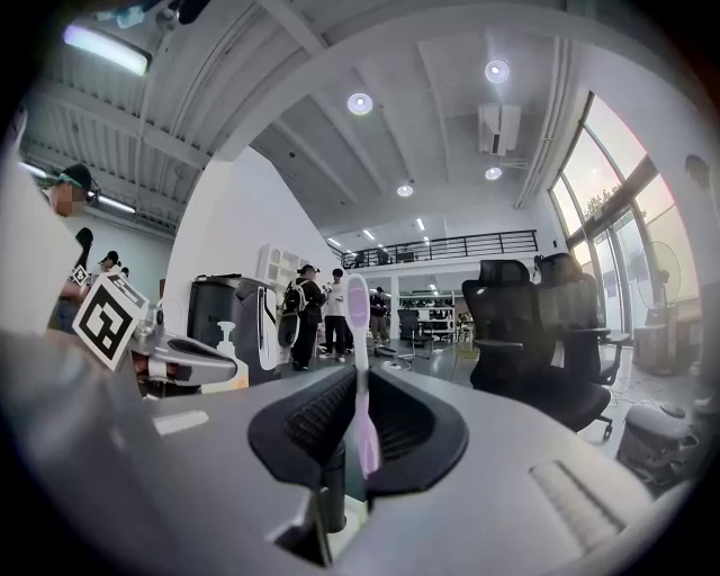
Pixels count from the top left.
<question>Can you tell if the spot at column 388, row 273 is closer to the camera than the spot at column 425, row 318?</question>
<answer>No</answer>
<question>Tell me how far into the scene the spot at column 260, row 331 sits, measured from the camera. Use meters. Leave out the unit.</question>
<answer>1.31</answer>
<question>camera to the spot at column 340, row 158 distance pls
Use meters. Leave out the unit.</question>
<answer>4.96</answer>
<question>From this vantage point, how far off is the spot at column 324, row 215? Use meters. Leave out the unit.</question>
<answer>7.77</answer>
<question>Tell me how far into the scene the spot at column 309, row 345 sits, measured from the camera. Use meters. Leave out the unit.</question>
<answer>2.23</answer>
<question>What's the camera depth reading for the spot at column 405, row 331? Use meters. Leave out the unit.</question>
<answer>2.97</answer>
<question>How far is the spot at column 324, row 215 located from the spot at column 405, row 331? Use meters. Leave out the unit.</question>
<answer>6.89</answer>
